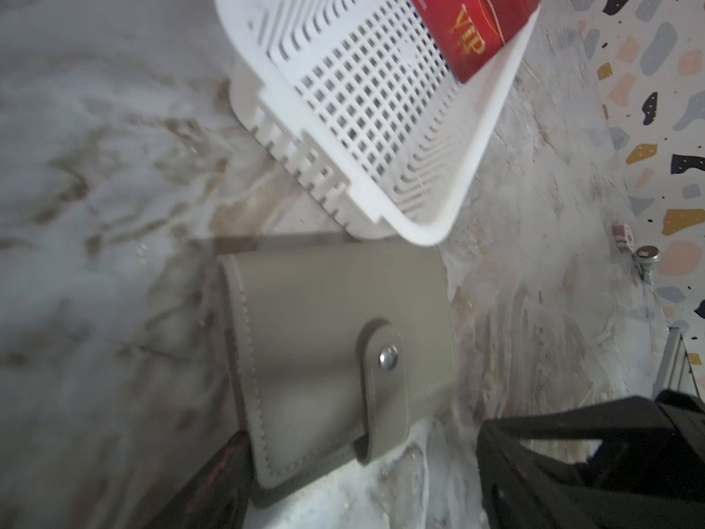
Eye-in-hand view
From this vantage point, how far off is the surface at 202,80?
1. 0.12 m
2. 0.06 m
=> 1
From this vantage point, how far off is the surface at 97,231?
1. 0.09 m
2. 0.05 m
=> 1
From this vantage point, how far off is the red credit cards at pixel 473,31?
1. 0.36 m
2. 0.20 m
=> 2
